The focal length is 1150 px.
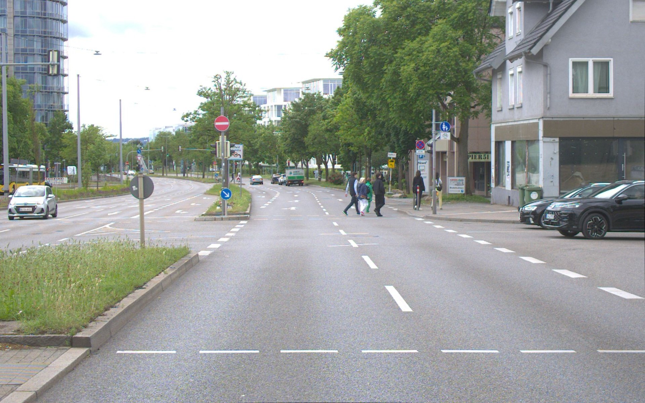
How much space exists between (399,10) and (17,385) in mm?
54053

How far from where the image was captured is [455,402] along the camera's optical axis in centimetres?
786

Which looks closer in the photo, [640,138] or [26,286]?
[26,286]

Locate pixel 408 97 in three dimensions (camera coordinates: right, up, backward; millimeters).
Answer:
(4613, 5212, -60174)

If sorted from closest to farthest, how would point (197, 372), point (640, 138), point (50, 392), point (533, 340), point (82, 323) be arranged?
point (50, 392) < point (197, 372) < point (82, 323) < point (533, 340) < point (640, 138)

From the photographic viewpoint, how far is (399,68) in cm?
6010

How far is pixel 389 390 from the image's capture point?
8.43 m

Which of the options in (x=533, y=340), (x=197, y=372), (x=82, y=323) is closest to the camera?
(x=197, y=372)

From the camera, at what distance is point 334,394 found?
27.0 ft

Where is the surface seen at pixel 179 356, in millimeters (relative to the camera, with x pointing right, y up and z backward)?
(-1196, -1336, -9747)

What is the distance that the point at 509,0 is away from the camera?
50722mm

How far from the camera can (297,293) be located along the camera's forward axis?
15.0m

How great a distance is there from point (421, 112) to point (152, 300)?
4927 centimetres

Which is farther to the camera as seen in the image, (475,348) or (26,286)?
(26,286)

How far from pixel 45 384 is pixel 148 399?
2.56ft

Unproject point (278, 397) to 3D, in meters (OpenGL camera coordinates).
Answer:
(-0.29, -1.39, -8.03)

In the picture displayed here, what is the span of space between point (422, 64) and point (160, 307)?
4660 centimetres

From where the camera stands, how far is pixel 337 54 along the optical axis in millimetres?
63509

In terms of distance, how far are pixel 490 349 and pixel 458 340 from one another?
0.59 meters

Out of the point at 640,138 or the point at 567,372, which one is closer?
the point at 567,372

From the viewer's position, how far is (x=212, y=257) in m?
21.4

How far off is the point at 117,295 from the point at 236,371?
3690 mm

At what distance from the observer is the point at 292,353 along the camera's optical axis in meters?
10.1
